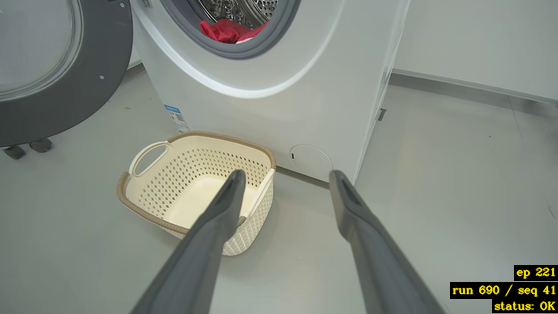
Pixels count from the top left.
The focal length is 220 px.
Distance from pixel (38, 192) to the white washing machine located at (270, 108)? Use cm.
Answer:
72.4
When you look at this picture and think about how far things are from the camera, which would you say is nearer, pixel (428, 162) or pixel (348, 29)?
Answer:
pixel (348, 29)
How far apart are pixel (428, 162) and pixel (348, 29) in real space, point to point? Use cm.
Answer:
44.5
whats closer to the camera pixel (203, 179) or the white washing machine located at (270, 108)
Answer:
white washing machine located at (270, 108)
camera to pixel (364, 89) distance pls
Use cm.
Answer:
33.6
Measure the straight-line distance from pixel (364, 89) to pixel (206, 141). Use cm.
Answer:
36.0
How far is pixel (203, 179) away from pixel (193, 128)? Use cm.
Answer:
16.3
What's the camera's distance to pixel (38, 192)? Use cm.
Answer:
59.0
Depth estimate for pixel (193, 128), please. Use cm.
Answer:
62.5
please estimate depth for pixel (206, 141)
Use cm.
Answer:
51.3
